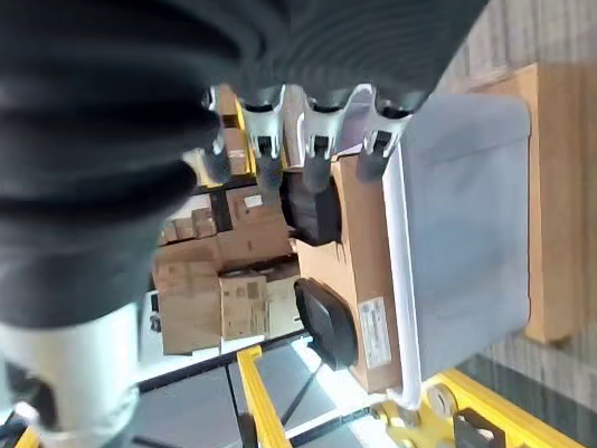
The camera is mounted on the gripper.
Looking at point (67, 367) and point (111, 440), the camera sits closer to point (67, 367).
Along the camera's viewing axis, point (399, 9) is 0.080 metres out.
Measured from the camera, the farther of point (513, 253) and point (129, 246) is point (513, 253).
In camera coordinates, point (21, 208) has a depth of 0.058 metres.
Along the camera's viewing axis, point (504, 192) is 0.693 metres out.
